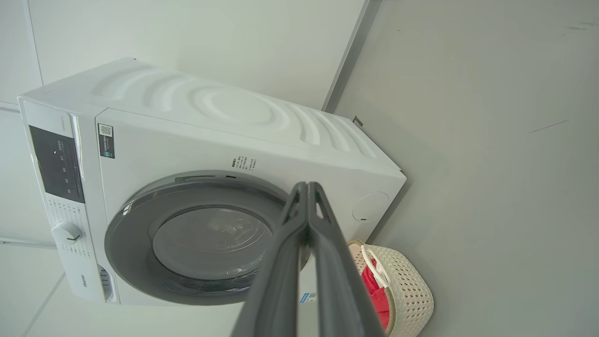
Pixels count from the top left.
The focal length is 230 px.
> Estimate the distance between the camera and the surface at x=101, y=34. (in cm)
78.7 cm
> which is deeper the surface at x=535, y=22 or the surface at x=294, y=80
the surface at x=294, y=80
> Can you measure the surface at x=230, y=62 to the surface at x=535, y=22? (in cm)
95.3 cm
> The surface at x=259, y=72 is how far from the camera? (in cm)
100.1 cm
